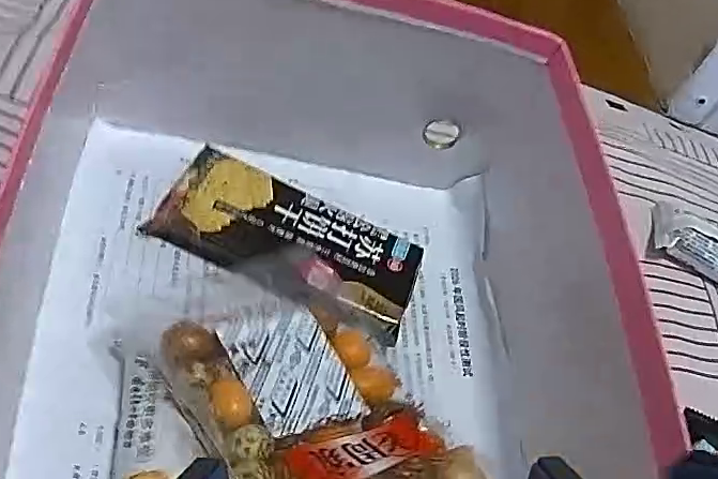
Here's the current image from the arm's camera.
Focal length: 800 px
If the arm reached for the image centre instead of the black cracker packet at x=227, y=208, which way would it need to shift to reach the black cracker packet at x=227, y=208, left or right?
left
To drag the black cracker packet at x=227, y=208 toward the centre of the photo, which way should it be pulled, right or left?
right
